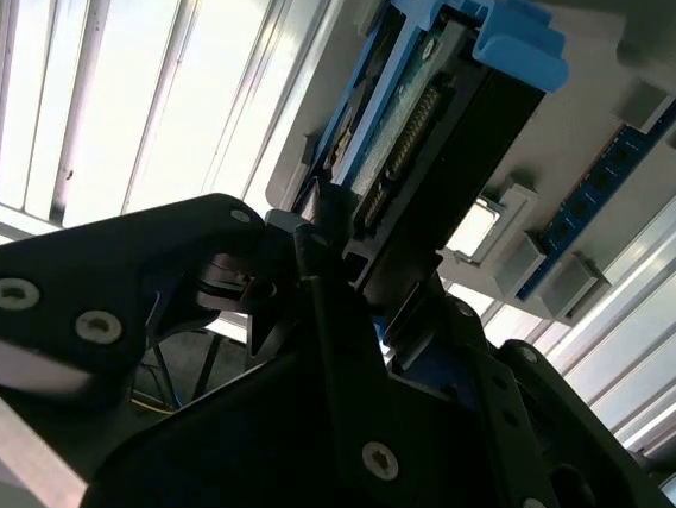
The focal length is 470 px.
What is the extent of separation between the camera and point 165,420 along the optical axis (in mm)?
65

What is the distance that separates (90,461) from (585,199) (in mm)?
258

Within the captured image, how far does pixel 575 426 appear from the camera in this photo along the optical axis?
10.1 cm

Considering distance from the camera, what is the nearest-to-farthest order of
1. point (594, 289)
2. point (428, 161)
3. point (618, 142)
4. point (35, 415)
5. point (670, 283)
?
1. point (35, 415)
2. point (428, 161)
3. point (618, 142)
4. point (594, 289)
5. point (670, 283)

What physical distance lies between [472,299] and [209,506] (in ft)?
0.916

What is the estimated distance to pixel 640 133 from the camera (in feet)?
0.759

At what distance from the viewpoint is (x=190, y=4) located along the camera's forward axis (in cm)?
22.7

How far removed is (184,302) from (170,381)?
144.3 cm

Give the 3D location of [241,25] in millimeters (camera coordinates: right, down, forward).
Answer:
(-48, -113, 232)

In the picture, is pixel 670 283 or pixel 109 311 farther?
pixel 670 283

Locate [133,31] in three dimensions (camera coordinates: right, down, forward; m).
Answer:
(-0.103, -0.112, 0.234)

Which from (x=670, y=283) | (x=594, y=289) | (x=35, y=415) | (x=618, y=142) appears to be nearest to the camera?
(x=35, y=415)

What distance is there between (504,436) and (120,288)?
68 mm

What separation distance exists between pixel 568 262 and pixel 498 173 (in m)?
0.077

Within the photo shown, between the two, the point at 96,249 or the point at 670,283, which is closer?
the point at 96,249

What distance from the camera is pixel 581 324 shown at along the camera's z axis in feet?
1.065

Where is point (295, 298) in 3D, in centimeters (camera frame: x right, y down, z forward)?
(-0.9, 0.9, 9.8)

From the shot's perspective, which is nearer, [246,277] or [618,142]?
[246,277]

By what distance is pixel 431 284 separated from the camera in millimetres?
131

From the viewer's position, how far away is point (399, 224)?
10.4 centimetres

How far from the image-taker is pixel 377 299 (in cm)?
11.7

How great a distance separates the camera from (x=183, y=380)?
1.515m

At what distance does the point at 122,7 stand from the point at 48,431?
23.1cm
